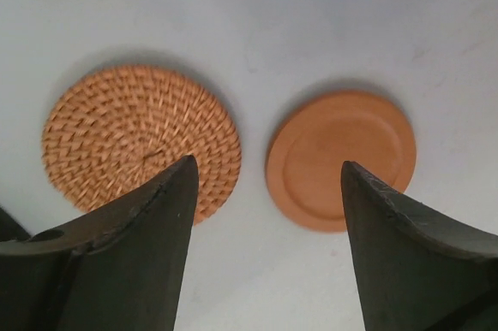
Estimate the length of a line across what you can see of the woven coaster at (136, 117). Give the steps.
Physical size ≈ 9.8 cm
Edges: (42, 130), (240, 152)
Size in the image = √((240 − 42)² + (152 − 130)²) = 199 px
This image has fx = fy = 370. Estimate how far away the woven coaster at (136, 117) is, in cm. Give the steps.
Distance = focal length × physical size ÷ size in the image = 370 × 9.8 ÷ 199 = 18.2 cm
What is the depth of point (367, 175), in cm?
12.2
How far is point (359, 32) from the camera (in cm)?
19.1
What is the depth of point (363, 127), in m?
0.20
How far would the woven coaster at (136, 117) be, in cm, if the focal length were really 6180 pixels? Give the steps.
Distance = focal length × physical size ÷ size in the image = 6180 × 9.8 ÷ 199 = 304.3 cm
